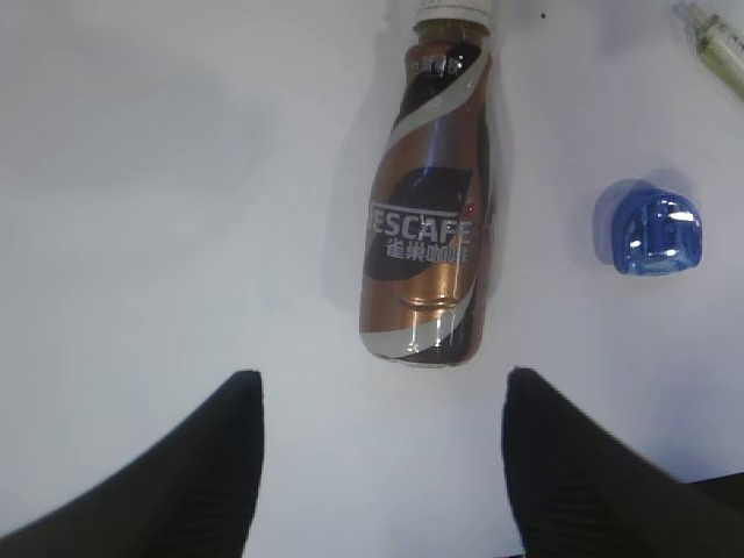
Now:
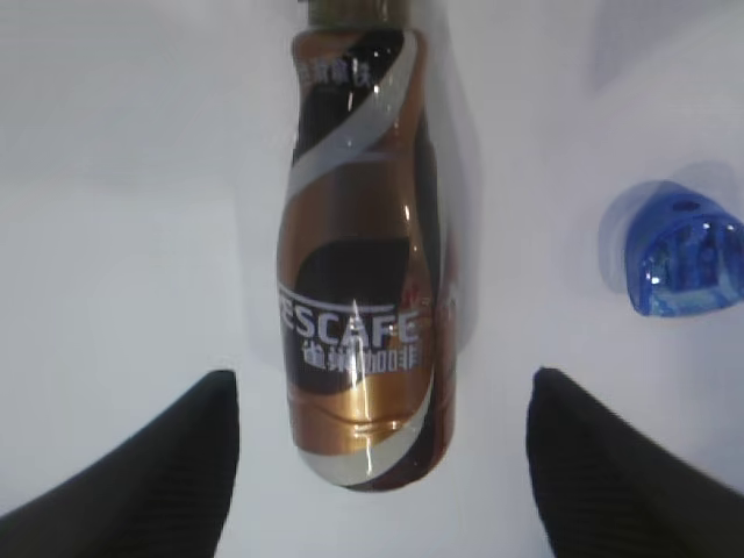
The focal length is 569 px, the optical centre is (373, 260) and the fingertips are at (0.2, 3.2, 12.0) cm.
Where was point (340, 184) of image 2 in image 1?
[429, 133]
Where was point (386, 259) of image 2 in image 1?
[456, 182]
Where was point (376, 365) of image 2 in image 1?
[439, 256]
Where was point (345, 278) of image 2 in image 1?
[427, 191]
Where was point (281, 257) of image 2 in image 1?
[378, 187]
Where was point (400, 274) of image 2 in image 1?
[464, 194]
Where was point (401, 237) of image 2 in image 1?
[467, 169]
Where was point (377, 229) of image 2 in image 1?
[451, 162]
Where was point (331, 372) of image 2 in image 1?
[407, 260]
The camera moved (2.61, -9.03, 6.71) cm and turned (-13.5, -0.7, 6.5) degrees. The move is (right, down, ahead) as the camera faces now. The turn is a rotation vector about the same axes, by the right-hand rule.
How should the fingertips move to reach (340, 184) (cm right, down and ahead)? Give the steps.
Match in image 1: (429, 133)
Lens distortion: small
With the camera's turn undone = (429, 133) rotated by (13.5, 0.7, -6.5) degrees = (417, -25)
Shift in y = -25 - 184 = -209 px
Pixels from centre = -25 - 260 = -285 px
Depth = (focal length * move down - pixels from centre * move ahead) / shift = (569 * (-9.03) - (-285) * 6.71) / (-209) = (-5138.07 - (-1912.35)) / (-209) = -3225.72 / (-209) = 15.4 cm
Right of the camera = (x - centre x) * depth / focal length = (340 - 373) * 15.4 / 569 = -0.9 cm
Down from the camera = (y - centre y) * depth / focal length = (184 - 260) * 15.4 / 569 = -2.1 cm
From the fingertips = (right, down, depth) - fingertips = (-0.9, -2.1, 15.4) - (0.2, 3.2, 12.0) = (-1.1, -5.3, 3.4) cm
Between the fingers? no
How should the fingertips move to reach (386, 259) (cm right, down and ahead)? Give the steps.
Match in image 1: (456, 182)
Lens distortion: small
With the camera's turn undone = (456, 182) rotated by (13.5, 0.7, -6.5) degrees = (451, 28)
Shift in y = 28 - 259 = -231 px
Pixels from centre = 28 - 260 = -232 px
Depth = (focal length * move down - pixels from centre * move ahead) / shift = (569 * (-9.03) - (-232) * 6.71) / (-231) = (-5138.07 - (-1556.72)) / (-231) = -3581.35 / (-231) = 15.5 cm
Right of the camera = (x - centre x) * depth / focal length = (386 - 373) * 15.5 / 569 = 0.4 cm
Down from the camera = (y - centre y) * depth / focal length = (259 - 260) * 15.5 / 569 = 0.0 cm
From the fingertips = (right, down, depth) - fingertips = (0.4, 0.0, 15.5) - (0.2, 3.2, 12.0) = (0.2, -3.2, 3.5) cm
Between the fingers? no
